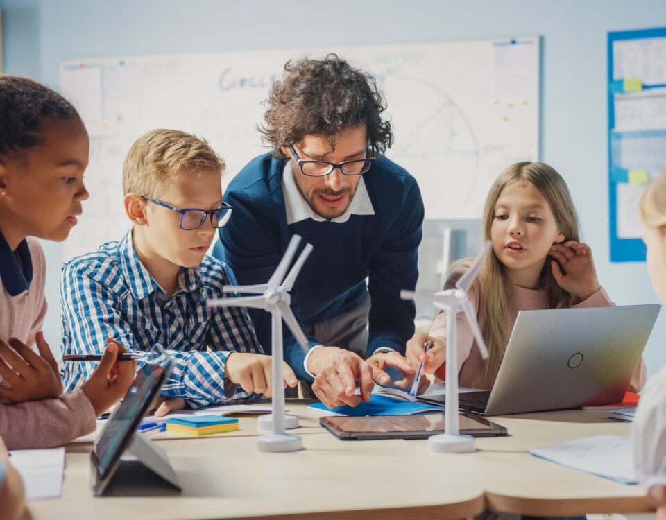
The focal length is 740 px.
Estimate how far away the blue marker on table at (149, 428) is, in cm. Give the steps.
Edges: (137, 428), (161, 426)
Physical size ≈ 4.4 cm
Size in the image = √((161 - 137)² + (428 - 426)²) = 24 px
Depth = focal length × physical size / size in the image = 740 × 4.4 / 24 = 135.7 cm
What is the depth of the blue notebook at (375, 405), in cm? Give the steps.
Edges: (309, 409), (435, 406)
Physical size ≈ 26.2 cm
Size in the image = √((435 - 309)² + (409 - 406)²) = 126 px
Depth = focal length × physical size / size in the image = 740 × 26.2 / 126 = 153.9 cm
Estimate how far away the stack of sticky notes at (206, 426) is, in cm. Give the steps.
Edges: (165, 427), (238, 423)
Physical size ≈ 13.5 cm
Size in the image = √((238 - 165)² + (427 - 423)²) = 73 px
Depth = focal length × physical size / size in the image = 740 × 13.5 / 73 = 136.8 cm
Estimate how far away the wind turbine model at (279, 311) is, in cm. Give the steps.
Edges: (294, 234), (286, 452)
Physical size ≈ 36.5 cm
Size in the image = √((294 - 286)² + (452 - 234)²) = 218 px
Depth = focal length × physical size / size in the image = 740 × 36.5 / 218 = 123.9 cm
